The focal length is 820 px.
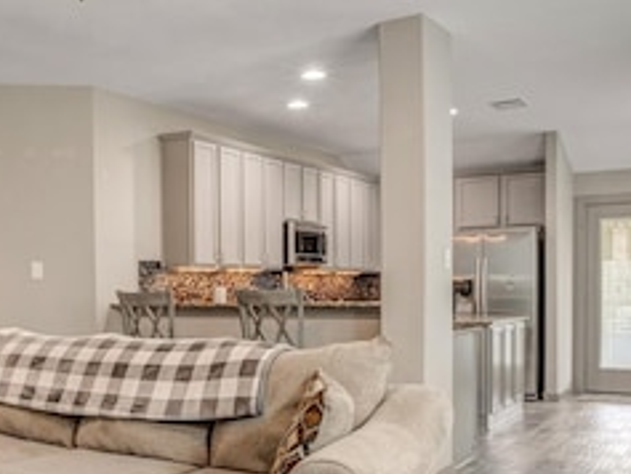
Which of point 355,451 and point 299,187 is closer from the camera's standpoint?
point 355,451

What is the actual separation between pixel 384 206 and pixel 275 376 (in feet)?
5.36

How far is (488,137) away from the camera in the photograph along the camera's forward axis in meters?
8.23

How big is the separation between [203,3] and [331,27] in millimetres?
813

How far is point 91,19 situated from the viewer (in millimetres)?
4240

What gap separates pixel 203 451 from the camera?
3.13m

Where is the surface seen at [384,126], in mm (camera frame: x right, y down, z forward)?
(333, -581, 4561)

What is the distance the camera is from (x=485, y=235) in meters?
8.76

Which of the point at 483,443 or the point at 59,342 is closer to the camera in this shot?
the point at 59,342

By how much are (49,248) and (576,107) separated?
429 cm

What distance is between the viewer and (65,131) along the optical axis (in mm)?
5532

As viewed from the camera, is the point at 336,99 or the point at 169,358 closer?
the point at 169,358

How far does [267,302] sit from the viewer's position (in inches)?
192

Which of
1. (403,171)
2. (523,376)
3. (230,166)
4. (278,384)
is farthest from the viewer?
(523,376)

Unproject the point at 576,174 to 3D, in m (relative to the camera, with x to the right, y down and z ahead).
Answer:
(2.60, -0.63, 9.27)

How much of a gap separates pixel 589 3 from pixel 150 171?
3.14 m

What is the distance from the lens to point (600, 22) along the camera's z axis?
4.83 metres

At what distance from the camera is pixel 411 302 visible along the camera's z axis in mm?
4434

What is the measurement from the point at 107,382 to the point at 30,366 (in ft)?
1.54

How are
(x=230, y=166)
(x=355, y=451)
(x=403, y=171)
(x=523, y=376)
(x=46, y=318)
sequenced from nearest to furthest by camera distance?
(x=355, y=451) < (x=403, y=171) < (x=46, y=318) < (x=230, y=166) < (x=523, y=376)

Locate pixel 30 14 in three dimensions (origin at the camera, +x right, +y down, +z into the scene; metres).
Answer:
(-1.47, -1.15, 4.09)

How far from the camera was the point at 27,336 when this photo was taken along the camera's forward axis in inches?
149

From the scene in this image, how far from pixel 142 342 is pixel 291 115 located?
148 inches
